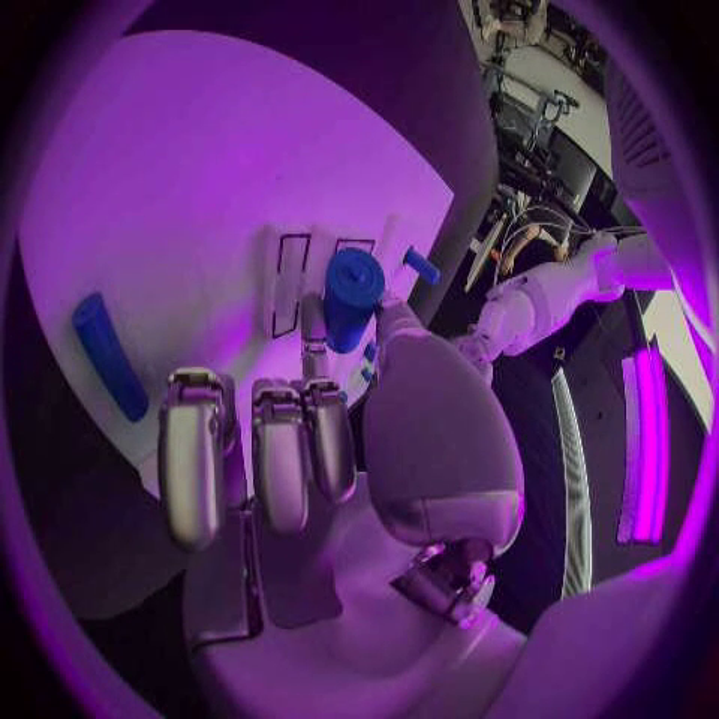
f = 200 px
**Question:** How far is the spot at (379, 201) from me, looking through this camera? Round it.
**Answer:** Roughly 14 cm from the viewpoint.

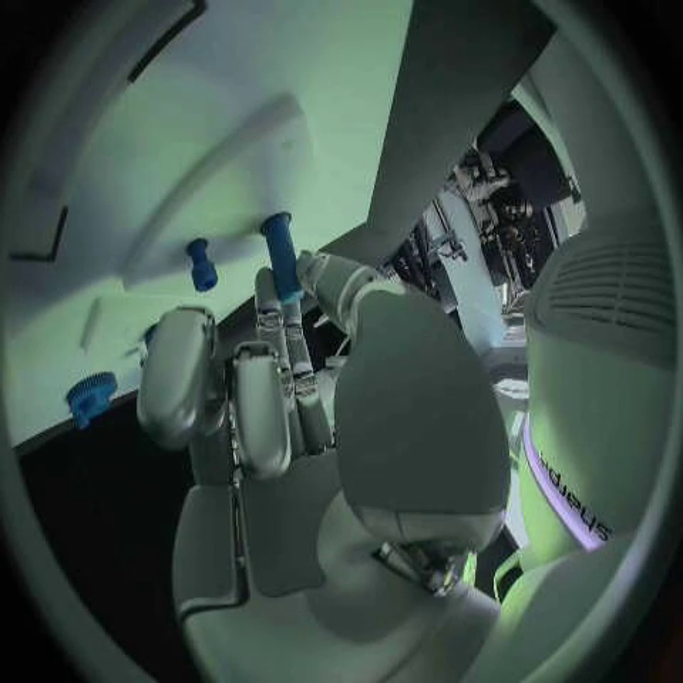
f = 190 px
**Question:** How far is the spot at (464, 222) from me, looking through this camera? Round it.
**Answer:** Roughly 202 cm from the viewpoint.

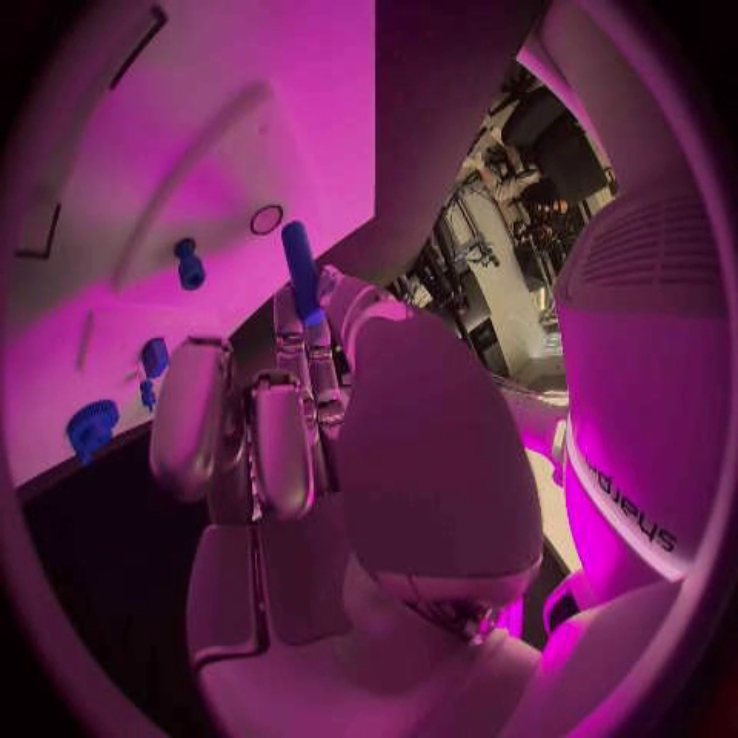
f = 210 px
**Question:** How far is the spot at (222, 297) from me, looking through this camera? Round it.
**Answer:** Roughly 14 cm from the viewpoint.

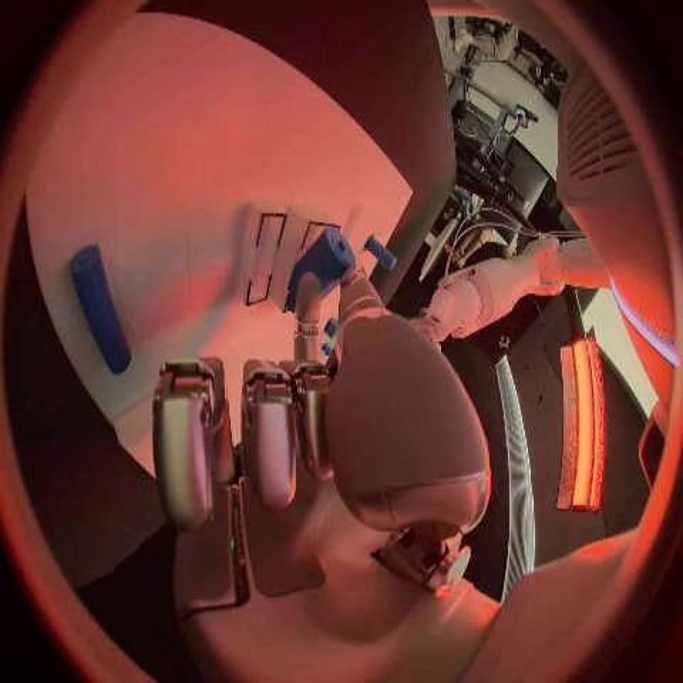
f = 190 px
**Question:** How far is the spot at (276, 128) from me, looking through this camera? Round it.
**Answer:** Roughly 8 cm from the viewpoint.

